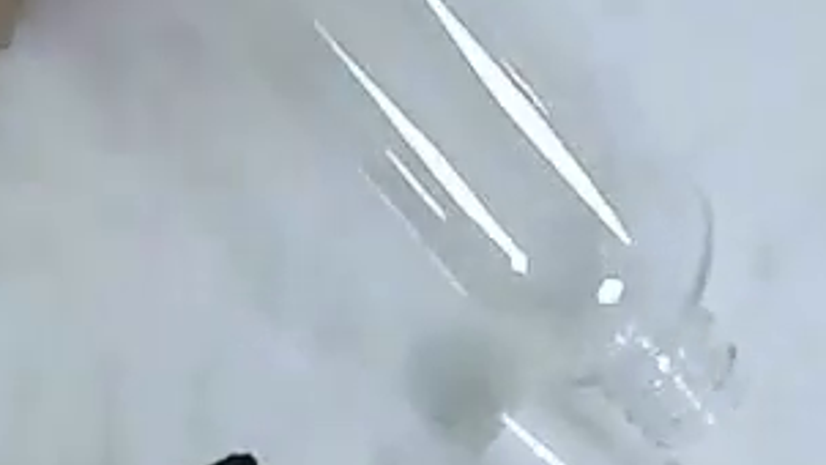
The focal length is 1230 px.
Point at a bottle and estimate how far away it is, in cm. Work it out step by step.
Pixel: (523, 258)
Endpoints: (314, 237), (547, 38)
Size in the image = √((547 - 314)² + (237 - 38)²) = 306 px
Actual size ≈ 5.0 cm
Distance = focal length × actual size / size in the image = 1230 × 5.0 / 306 = 20.1 cm
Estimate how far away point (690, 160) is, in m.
0.20
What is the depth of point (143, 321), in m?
0.21
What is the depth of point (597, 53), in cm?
20.0
